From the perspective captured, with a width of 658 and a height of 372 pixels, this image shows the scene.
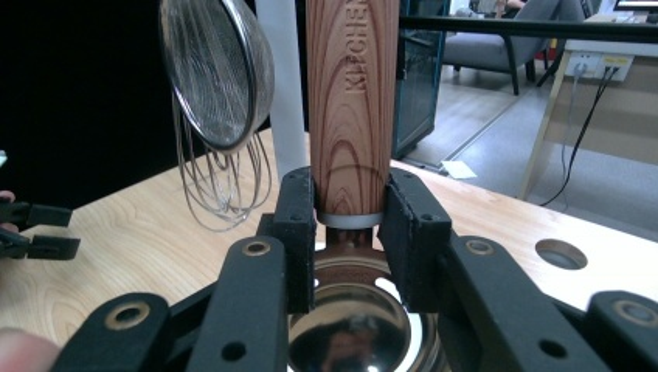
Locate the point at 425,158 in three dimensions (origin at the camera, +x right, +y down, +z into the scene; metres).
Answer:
(0.551, -0.152, 1.901)

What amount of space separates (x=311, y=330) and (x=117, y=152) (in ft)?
4.104

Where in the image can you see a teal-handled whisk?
(225, 186)

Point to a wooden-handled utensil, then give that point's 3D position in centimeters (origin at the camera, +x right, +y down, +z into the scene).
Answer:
(351,101), at (0.6, -2.2, 8.8)

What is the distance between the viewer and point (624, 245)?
381 mm

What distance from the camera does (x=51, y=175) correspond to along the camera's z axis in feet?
3.264

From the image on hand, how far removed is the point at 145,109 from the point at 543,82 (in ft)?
10.542

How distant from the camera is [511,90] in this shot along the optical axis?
112.07 inches

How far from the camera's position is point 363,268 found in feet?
0.302

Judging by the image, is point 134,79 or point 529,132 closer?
point 134,79

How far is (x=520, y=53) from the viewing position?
259.2cm

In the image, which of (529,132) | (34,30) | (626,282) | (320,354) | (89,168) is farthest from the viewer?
(529,132)

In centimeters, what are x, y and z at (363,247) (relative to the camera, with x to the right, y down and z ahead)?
(1.0, 1.8, 9.7)

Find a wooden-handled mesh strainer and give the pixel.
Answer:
(221, 70)

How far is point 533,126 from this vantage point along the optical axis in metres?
2.196

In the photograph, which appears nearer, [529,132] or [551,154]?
[551,154]

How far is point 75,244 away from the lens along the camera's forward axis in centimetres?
35.2

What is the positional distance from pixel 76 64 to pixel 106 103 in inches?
5.05

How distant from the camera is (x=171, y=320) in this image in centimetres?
6.1

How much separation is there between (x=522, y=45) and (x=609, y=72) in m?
1.791

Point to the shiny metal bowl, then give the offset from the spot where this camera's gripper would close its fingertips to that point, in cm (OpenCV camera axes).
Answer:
(349, 332), offset (-0.3, 3.1, -2.7)
